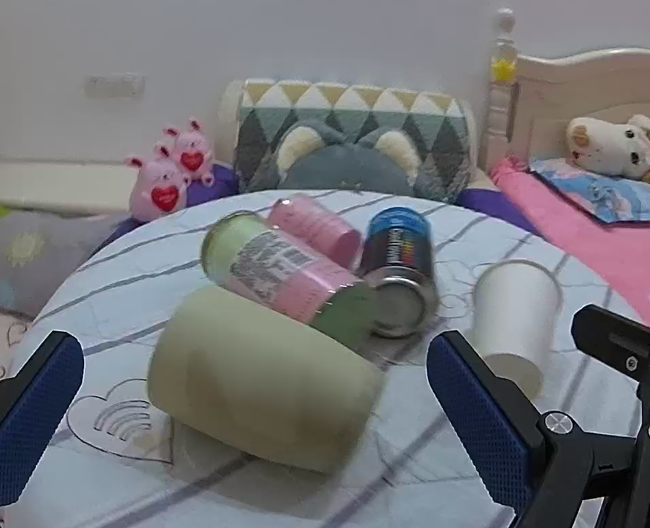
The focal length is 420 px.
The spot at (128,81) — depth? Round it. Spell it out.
one hundred twenty-two centimetres
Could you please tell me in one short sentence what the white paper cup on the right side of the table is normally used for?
It is normally used for holding drinks.
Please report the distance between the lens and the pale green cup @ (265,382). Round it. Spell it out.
eighteen centimetres
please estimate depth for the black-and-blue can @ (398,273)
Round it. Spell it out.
twenty-nine centimetres
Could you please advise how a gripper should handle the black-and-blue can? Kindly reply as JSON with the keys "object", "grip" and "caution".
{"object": "black-and-blue can", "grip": "close the jaws gently around its curved sides", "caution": "avoid squeezing hard enough to dent it, and watch for the other cans beside it"}
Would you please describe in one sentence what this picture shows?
A pair of black-and-blue gripper jaws is in front of a round table holding cans and cups, with plush toys, a cushion and a pink-covered bed in the background.
